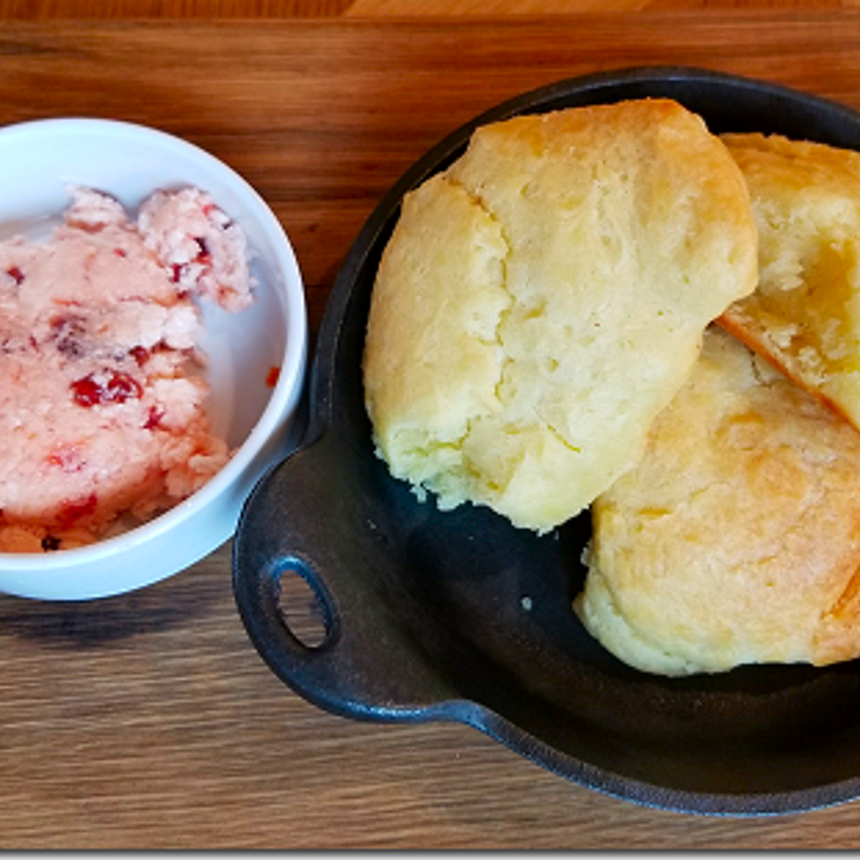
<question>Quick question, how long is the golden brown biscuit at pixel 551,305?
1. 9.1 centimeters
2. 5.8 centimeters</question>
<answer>1</answer>
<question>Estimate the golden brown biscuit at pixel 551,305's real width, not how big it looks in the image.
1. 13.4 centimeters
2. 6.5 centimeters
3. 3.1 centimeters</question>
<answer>2</answer>
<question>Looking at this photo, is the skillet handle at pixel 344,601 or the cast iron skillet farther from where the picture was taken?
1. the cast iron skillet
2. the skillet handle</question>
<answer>1</answer>
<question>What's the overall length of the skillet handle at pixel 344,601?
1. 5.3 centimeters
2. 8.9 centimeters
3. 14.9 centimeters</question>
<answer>1</answer>
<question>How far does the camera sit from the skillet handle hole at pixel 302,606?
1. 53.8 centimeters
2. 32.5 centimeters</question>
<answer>2</answer>
